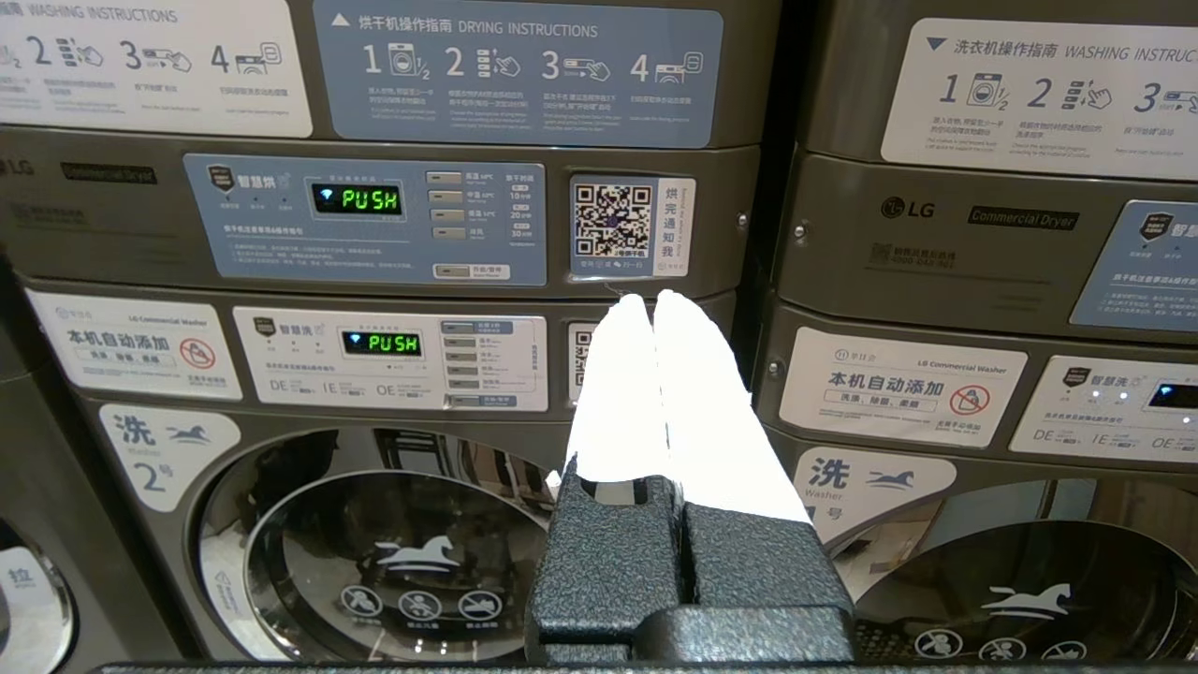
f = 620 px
(1) how long the control panels seen at x=365, y=219 is, in cm? Just the number.
Solution: 27.7
(2) Jaw opening for the control panels seen at x=365, y=219, in cm? Just the number.
Solution: 10.3
(3) Work out how far the control panels seen at x=365, y=219 is from the camera's viewpoint. (Unit: cm) Just the number.
Solution: 49.6
